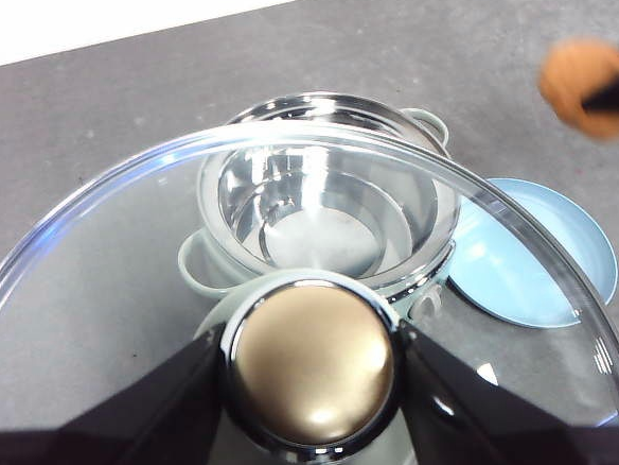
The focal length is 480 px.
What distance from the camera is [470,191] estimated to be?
20.4 centimetres

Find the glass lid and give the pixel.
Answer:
(103, 292)

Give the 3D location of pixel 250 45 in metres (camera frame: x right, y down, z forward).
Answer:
(-0.095, -0.304, 0.788)

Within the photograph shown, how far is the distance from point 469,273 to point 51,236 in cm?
45.1

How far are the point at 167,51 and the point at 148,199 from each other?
310 millimetres

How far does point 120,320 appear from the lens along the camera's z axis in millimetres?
494

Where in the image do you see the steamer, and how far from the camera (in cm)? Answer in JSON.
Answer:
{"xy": [330, 211], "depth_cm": 46.3}

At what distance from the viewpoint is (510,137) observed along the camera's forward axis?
683mm

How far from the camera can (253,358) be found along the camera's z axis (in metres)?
0.110

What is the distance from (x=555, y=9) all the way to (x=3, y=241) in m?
0.969

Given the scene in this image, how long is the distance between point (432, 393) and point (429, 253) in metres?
0.319

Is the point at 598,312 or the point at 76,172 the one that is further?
the point at 76,172

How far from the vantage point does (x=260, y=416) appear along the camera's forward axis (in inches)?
4.17

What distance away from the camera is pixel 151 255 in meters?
0.543

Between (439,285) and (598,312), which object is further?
(439,285)

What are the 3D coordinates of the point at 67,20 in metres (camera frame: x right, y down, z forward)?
(-0.364, -0.318, 0.732)

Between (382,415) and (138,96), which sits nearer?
(382,415)

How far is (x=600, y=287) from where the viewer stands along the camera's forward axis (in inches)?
20.71

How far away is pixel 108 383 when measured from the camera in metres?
0.454
